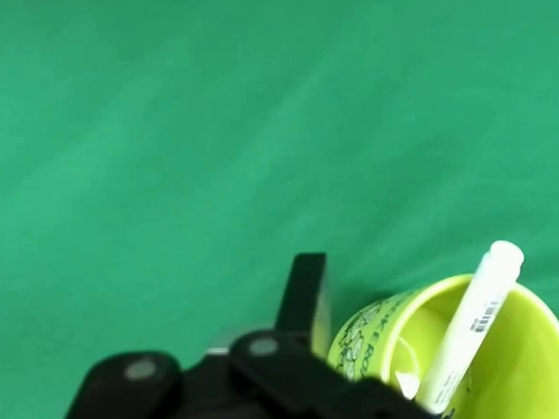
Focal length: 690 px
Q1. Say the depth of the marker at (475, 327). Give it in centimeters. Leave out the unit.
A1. 27.8

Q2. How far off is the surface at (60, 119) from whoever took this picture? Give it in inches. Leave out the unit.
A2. 14.3

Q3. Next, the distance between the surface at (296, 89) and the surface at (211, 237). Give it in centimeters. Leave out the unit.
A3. 9.6

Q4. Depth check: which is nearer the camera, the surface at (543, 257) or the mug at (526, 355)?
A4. mug at (526, 355)

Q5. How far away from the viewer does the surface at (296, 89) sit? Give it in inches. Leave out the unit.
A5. 15.3

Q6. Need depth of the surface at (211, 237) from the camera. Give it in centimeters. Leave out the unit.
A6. 36.3

